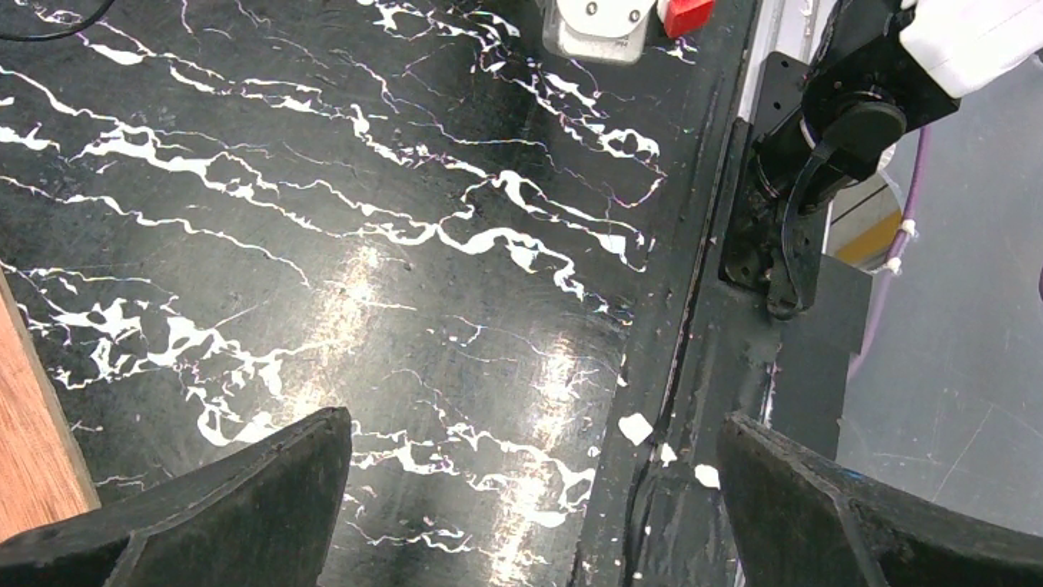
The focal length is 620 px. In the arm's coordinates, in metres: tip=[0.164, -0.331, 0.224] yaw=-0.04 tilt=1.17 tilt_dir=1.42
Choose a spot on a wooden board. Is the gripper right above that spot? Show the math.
Wooden board: at (19, 486)
Spot straight below the gripper: (443, 480)
Gap right in the image ≈ -0.197 m
Gap up in the image ≈ -0.008 m
Image right, in the arm's axes = (cos(yaw), sin(yaw)) = (cos(-0.04), sin(-0.04)) = (0.999, -0.040)
Image up, in the arm's axes = (-sin(yaw), cos(yaw)) = (0.040, 0.999)
Move = gap right × image right + gap up × image up = -0.197 × (0.999, -0.040) + (-0.008) × (0.040, 0.999) = (-0.197, 0.000) m
Goal = tip + move = (0.164, -0.331) + (-0.197, 0.000) = (-0.033, -0.331) m
Length of the move = √((-0.197)² + 0.000²) = 0.197 m
Lined up (within 0.02 m)? 0.197 ≥ 0.02, so no
